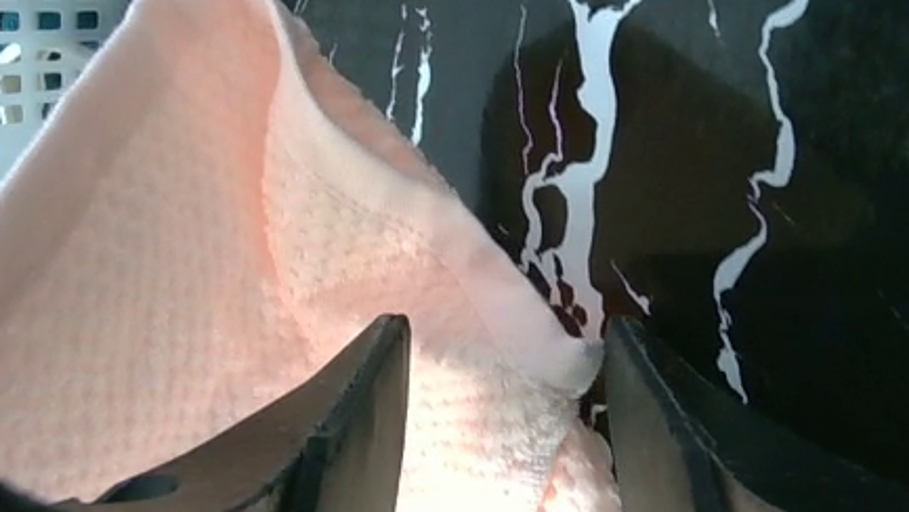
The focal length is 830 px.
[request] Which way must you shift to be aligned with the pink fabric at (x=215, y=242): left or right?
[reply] left
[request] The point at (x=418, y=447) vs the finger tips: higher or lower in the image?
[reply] lower
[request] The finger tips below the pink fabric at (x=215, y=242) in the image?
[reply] yes
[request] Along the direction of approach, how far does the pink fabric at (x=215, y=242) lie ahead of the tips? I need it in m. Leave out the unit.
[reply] 0.018
